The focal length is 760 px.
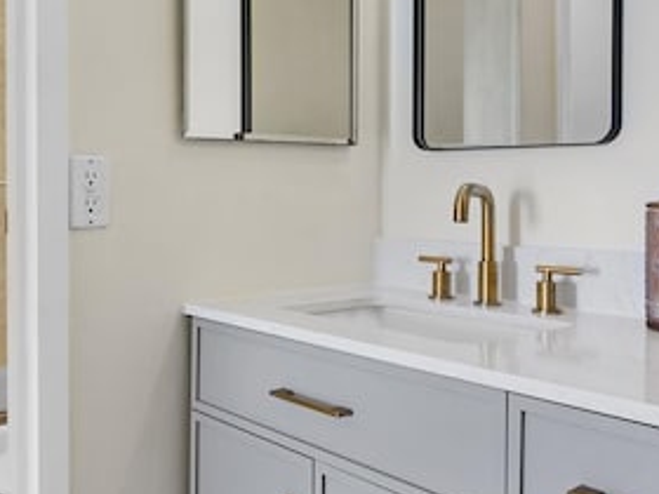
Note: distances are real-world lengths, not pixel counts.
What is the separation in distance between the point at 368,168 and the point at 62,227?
785 mm

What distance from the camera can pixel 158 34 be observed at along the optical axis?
1.37 metres

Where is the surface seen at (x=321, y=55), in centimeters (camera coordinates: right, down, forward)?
(-2, -42, 165)

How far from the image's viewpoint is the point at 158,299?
1396mm

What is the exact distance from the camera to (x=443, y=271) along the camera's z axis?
1.63m

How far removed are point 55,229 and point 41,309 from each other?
5.3 inches

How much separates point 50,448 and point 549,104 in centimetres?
112

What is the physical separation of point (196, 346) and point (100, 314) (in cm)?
21

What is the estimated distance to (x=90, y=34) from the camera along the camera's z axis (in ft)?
4.16

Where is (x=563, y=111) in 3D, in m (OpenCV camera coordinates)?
(0.44, -0.26, 1.51)

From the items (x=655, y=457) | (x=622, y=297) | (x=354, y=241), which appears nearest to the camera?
(x=655, y=457)

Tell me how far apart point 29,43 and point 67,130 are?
154 millimetres

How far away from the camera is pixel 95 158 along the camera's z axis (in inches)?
50.3

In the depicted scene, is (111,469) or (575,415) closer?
(575,415)

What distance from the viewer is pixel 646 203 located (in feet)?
4.66

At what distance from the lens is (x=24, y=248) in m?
1.22

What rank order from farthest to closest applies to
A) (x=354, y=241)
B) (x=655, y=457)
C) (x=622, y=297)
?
(x=354, y=241) > (x=622, y=297) > (x=655, y=457)

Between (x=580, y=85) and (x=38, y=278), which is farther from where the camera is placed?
(x=580, y=85)

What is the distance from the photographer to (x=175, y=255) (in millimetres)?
1412

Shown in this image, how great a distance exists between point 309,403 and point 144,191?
481 millimetres

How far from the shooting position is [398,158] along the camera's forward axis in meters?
1.79

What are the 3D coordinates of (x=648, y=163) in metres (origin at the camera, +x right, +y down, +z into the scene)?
(0.56, -0.15, 1.42)

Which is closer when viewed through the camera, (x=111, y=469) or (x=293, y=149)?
(x=111, y=469)
